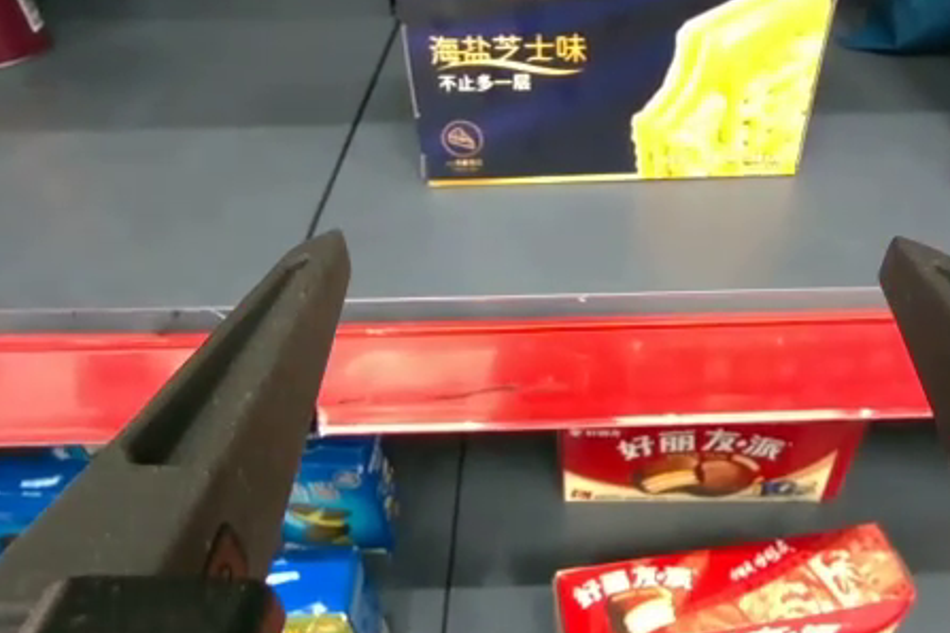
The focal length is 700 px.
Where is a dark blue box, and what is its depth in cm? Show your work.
Location: (617, 45)
Edge pixels: (405, 43), (830, 31)
Apparent size = sqrt((830 - 405)^2 + (43 - 31)^2) = 425 px
True size: about 16.4 cm
Distance from the camera = focal length * true size / apparent size = 700 * 16.4 / 425 = 27.0 cm
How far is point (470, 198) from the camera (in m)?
0.30
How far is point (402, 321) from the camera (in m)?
0.25
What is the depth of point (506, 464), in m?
0.68
